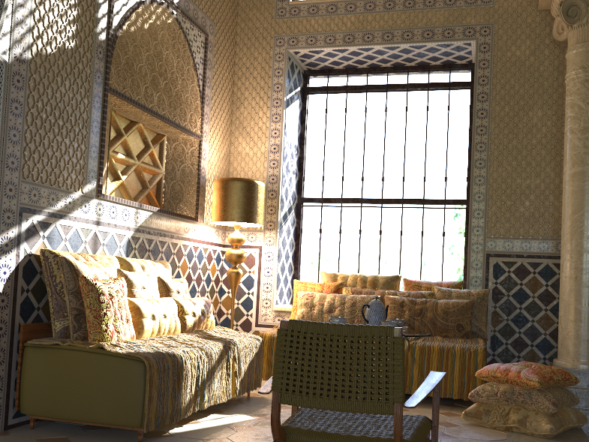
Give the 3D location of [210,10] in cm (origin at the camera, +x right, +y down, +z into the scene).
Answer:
(-120, -301, 968)

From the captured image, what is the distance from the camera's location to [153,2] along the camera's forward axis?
8.05m

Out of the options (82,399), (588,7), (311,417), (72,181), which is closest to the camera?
(311,417)

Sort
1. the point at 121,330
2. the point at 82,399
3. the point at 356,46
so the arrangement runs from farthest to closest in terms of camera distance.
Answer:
the point at 356,46 → the point at 121,330 → the point at 82,399

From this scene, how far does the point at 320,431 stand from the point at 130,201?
16.0 feet

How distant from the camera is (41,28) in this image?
6.13 metres

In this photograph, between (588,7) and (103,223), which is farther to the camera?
(588,7)

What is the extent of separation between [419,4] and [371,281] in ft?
13.5

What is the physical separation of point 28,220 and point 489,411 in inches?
193

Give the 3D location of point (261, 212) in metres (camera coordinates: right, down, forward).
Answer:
(-0.46, -0.11, 9.33)

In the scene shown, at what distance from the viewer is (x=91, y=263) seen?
627 centimetres

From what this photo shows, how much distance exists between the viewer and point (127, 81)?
7526 millimetres

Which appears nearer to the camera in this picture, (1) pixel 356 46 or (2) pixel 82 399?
(2) pixel 82 399

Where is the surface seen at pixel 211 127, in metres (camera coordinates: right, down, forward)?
(-1.21, -1.36, 9.75)

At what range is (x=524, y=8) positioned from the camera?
9416 millimetres

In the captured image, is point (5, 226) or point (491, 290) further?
point (491, 290)

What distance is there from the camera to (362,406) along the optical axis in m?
3.09

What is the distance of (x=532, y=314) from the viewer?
8942mm

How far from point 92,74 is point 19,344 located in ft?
9.23

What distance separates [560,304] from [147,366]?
531 cm

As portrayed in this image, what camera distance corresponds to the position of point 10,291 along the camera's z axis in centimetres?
574

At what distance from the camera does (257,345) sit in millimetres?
7849

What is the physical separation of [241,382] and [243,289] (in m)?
2.93
